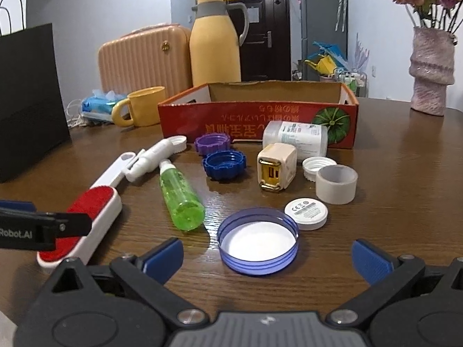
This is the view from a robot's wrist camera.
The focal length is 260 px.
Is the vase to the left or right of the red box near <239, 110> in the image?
right
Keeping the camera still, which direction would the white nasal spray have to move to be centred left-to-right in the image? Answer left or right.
right
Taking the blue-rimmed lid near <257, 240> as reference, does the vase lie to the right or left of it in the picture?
right
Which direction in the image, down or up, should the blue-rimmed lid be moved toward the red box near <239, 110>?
up
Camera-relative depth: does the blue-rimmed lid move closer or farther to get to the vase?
farther
